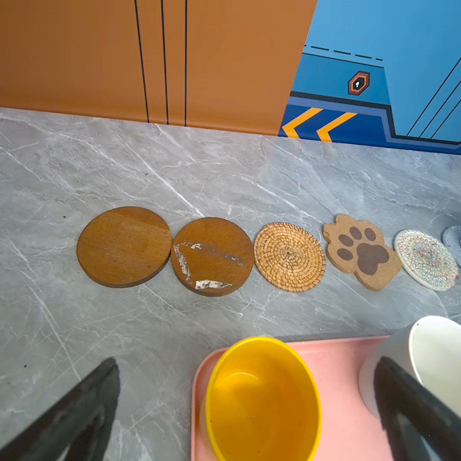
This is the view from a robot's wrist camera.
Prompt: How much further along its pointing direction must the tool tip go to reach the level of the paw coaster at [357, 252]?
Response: about 27.3 cm

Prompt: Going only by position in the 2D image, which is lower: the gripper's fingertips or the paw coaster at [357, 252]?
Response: the gripper's fingertips

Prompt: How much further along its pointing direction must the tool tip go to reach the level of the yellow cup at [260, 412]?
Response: about 8.5 cm

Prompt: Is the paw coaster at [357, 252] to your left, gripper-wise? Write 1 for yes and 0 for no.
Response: 0

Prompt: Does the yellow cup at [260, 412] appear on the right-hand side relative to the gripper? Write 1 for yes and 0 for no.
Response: 1

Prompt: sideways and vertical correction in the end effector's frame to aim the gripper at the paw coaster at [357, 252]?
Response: 17.3 cm to the right, 12.3 cm down

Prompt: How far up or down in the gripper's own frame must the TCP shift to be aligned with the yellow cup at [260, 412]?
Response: 17.2 cm down

